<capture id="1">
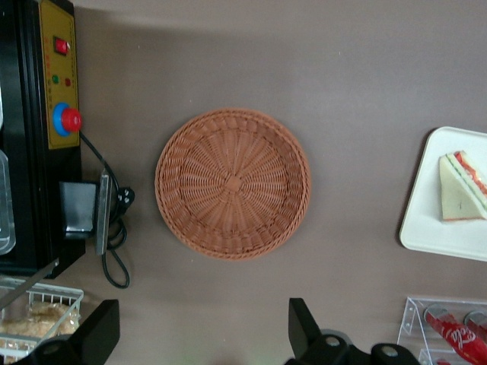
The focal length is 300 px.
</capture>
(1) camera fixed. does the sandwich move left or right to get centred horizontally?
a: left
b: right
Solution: a
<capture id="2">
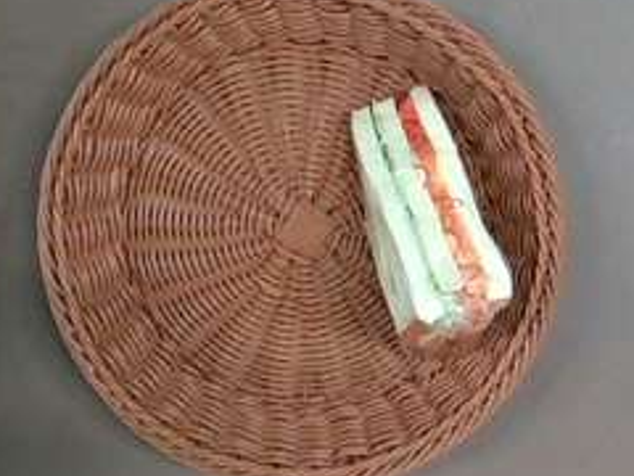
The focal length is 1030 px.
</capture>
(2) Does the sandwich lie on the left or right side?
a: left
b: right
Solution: b
